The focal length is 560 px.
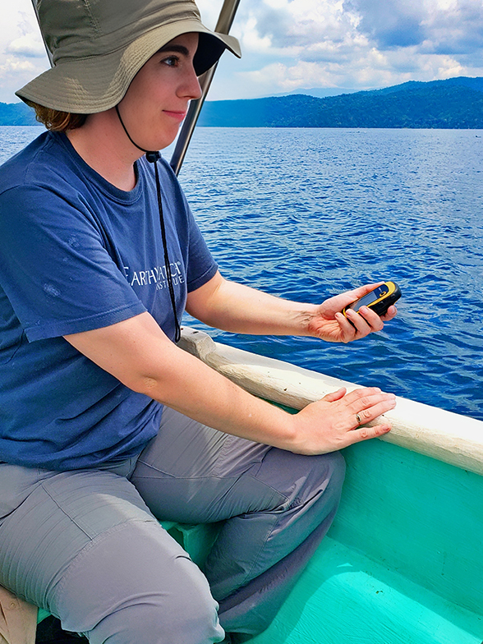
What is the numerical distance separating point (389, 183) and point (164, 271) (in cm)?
2719

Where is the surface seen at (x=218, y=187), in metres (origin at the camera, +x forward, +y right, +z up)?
(21.21, -0.86, 5.06)

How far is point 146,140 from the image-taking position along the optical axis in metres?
0.96

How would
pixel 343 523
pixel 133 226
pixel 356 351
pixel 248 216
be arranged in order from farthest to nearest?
pixel 248 216, pixel 356 351, pixel 343 523, pixel 133 226

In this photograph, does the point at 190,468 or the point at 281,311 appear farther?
the point at 281,311

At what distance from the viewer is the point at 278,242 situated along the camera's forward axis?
1343 centimetres

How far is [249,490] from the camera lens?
1107 millimetres

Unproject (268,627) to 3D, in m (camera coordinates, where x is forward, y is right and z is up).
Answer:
(1.15, 0.05, -0.62)

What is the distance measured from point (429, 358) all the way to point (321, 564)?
6.23 m

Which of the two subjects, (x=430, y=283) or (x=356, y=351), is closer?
(x=356, y=351)

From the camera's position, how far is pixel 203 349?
1.44 meters

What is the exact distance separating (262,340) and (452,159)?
119 ft

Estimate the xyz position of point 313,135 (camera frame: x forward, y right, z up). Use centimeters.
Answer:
(7478, 946, 2466)

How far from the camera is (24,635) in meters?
0.91

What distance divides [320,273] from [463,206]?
12.6m

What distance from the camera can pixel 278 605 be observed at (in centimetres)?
114

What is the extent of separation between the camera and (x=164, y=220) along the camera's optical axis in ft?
3.75

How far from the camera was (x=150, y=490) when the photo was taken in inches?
42.8

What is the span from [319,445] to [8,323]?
23.9 inches

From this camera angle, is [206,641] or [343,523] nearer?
[206,641]

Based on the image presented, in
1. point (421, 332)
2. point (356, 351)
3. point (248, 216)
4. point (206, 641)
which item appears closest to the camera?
point (206, 641)

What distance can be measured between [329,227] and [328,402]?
15.4 meters

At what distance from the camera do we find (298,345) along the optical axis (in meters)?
6.63
